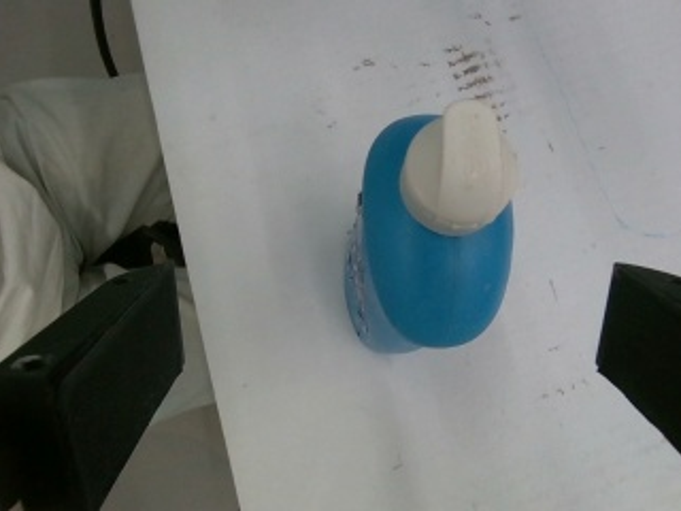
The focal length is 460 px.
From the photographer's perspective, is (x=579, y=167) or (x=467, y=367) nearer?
(x=467, y=367)

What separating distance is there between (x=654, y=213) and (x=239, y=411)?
1.065ft

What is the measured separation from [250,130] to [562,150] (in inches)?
9.17

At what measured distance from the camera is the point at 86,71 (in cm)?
105.5

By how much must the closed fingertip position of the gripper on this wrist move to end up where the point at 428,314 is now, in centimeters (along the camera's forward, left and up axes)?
(4.3, -1.9, -1.3)

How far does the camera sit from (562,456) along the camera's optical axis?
11.60 inches

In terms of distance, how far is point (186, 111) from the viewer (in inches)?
13.47

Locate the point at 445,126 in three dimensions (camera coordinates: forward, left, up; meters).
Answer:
(0.123, -0.028, 0.034)

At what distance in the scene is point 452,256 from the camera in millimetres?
145

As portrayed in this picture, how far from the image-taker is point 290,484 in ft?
0.949

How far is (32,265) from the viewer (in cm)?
39.5

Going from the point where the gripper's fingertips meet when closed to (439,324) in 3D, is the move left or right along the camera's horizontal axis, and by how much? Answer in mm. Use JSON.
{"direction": "right", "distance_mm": 24}

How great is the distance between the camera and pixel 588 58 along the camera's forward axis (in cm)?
36.0

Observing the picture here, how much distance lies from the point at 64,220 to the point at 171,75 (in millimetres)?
214

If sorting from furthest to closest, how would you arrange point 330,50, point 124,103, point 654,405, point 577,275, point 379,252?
point 124,103, point 330,50, point 577,275, point 379,252, point 654,405

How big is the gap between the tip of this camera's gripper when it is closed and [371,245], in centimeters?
4.5

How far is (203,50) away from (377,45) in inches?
5.27

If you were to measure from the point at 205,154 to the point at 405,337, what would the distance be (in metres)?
0.231

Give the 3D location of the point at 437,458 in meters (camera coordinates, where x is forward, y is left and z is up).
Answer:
(0.293, -0.062, -0.130)

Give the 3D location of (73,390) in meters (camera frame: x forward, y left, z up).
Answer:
(0.062, 0.035, -0.018)

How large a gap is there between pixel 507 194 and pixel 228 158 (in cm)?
24.8

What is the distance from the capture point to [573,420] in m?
0.300

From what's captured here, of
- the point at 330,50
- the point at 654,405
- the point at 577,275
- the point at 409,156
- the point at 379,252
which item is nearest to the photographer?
the point at 654,405

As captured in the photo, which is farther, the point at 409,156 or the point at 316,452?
the point at 316,452

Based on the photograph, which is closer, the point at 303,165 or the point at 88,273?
the point at 303,165

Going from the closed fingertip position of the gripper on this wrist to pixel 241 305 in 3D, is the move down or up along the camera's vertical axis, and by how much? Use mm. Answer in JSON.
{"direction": "down", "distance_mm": 27}

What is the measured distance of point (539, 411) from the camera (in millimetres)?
301
